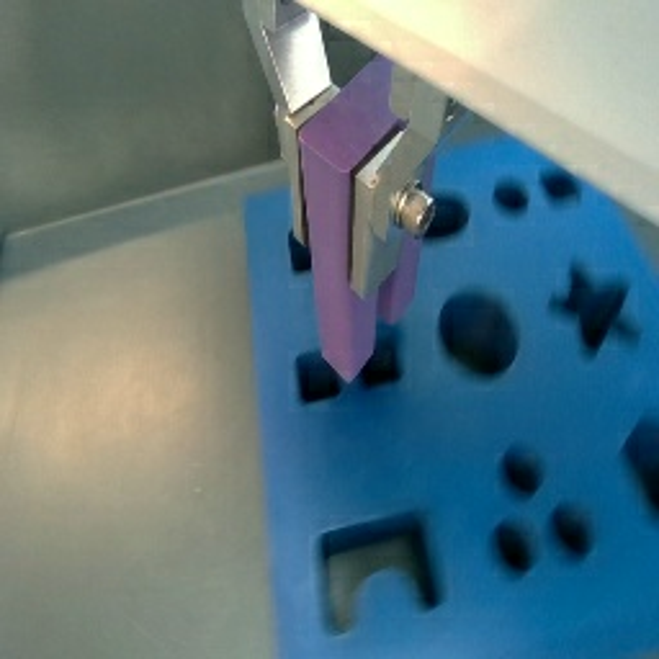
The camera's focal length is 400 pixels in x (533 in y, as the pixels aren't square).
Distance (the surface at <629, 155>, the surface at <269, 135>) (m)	0.316
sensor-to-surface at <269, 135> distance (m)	0.344
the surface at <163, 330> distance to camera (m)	0.297
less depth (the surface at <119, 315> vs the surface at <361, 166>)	surface at <361, 166>
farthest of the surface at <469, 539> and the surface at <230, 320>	surface at <230, 320>
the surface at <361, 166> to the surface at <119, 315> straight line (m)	0.252
